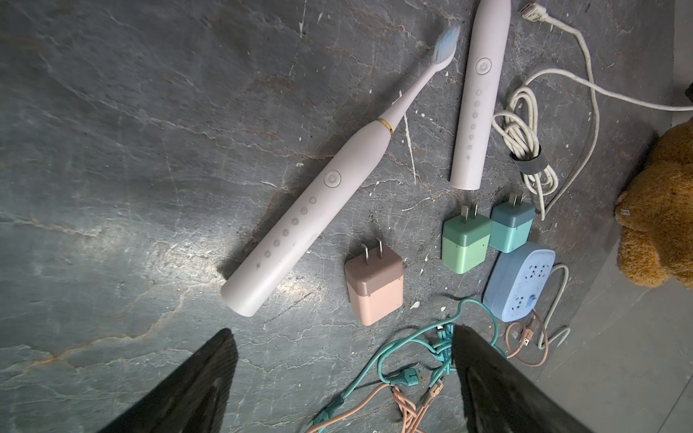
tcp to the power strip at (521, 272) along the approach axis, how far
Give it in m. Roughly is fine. Close to 0.16 metres.
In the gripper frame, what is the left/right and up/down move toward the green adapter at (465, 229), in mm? Shift 109 millimetres to the right and 28 millimetres down.
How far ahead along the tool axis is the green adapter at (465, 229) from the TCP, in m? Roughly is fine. That'd be 0.13 metres.
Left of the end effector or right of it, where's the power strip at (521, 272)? Right for the power strip at (521, 272).
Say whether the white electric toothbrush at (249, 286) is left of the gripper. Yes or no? Yes.
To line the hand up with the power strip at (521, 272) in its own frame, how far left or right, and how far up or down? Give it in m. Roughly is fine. The alignment correction needed for the power strip at (521, 272) in the gripper's own frame is 0.21 metres to the right and 0.11 metres down.
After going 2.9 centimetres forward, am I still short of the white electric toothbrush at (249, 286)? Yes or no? Yes.
